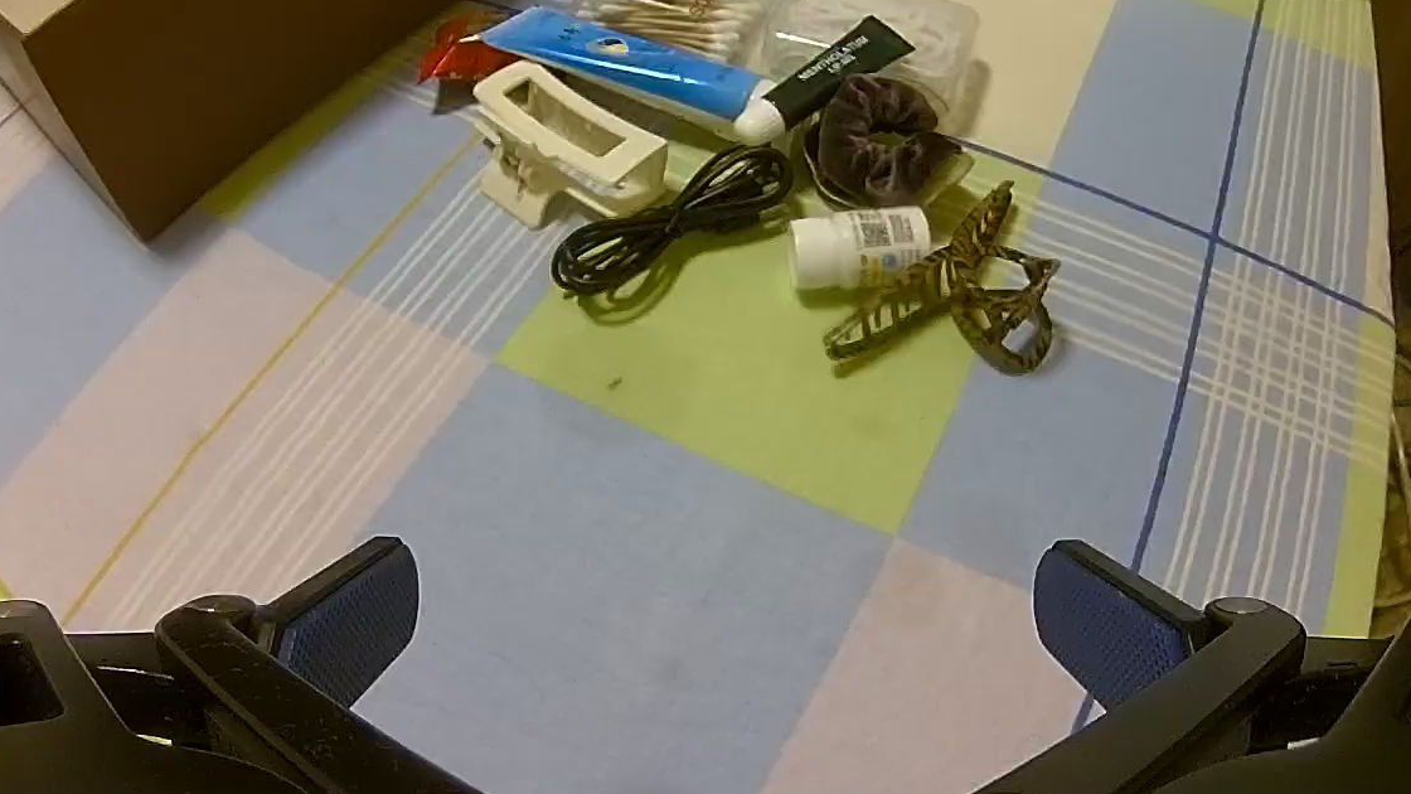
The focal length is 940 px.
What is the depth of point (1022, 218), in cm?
35.1
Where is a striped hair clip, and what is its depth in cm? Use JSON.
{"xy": [950, 294], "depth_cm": 32.5}
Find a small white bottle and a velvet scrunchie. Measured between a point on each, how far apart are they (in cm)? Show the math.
Small white bottle: at (856, 242), depth ≈ 31.5 cm
Velvet scrunchie: at (872, 140), depth ≈ 34.4 cm
Offset in the image plane ≈ 4.2 cm
Depth offset = 34.4 - 31.5 = 2.9 cm
Straight-line distance = √(offset in the image plane² + depth offset²) = √(4.2² + 2.9²) = 5.1 cm
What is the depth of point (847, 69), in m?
0.348
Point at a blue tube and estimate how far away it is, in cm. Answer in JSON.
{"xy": [640, 68], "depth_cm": 36.7}
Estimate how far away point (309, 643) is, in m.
0.096
